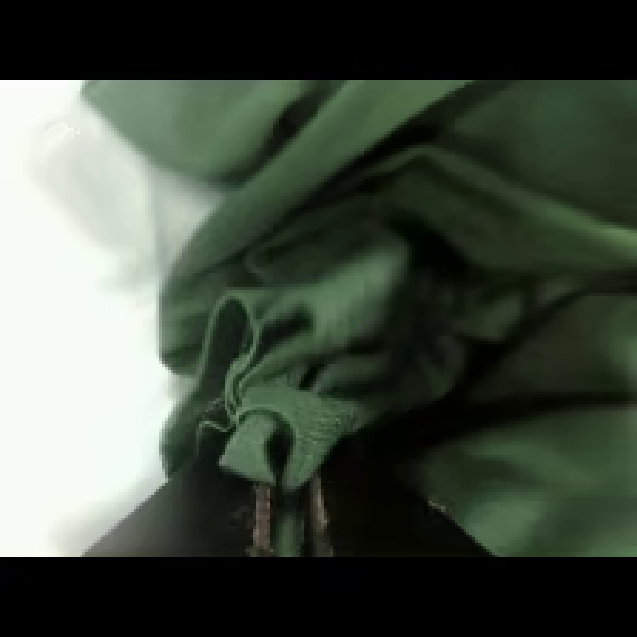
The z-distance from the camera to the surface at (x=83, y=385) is 16.0 centimeters.
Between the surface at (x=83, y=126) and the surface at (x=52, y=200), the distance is 1.6 centimeters.
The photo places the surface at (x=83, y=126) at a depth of 13.1 centimeters.
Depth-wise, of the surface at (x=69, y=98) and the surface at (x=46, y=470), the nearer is the surface at (x=69, y=98).
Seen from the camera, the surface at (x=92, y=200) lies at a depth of 13.9 centimeters.
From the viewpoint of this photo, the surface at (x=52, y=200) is 13.4 centimeters away.
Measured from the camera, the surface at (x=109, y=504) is 18.3 centimeters away.
